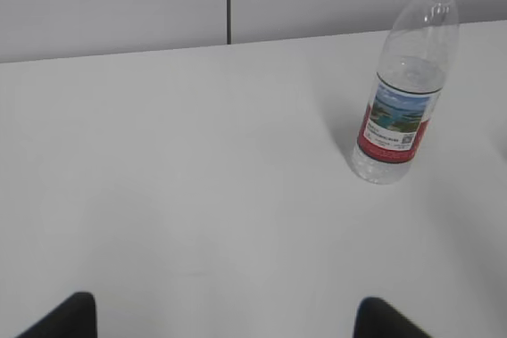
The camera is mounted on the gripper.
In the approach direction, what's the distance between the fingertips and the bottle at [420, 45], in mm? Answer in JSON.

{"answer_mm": 305}

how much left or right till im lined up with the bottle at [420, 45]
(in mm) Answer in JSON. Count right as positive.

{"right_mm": 168}

